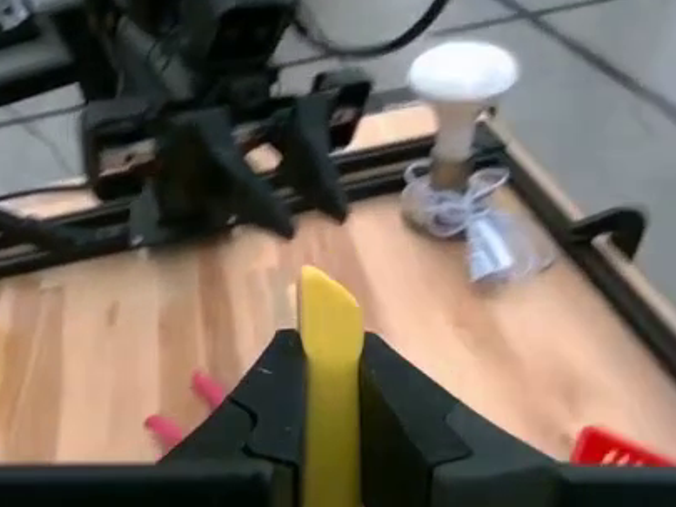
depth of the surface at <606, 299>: 0.51 meters.
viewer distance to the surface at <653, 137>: 2.20 meters.
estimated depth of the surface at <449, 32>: 3.06 meters.
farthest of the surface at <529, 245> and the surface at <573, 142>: The surface at <573, 142>.
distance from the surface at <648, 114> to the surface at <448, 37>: 1.12 meters.
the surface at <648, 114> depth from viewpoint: 2.33 meters.
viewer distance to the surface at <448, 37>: 3.00 meters.
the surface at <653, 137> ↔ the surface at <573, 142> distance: 0.28 meters.
